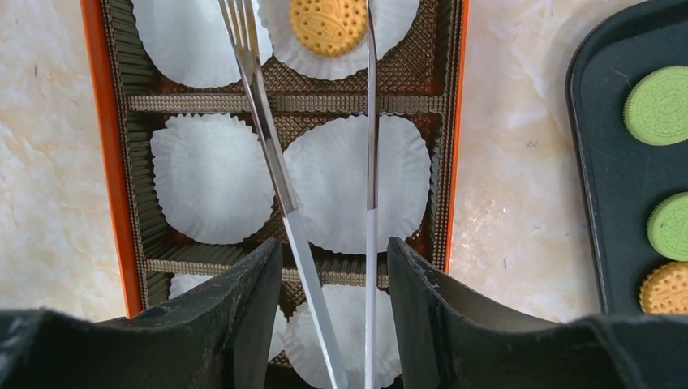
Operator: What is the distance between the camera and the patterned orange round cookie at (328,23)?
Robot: 8.3 inches.
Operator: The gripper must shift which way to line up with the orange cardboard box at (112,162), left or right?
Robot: Left.
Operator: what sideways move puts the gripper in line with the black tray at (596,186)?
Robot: Right 6.5 inches.
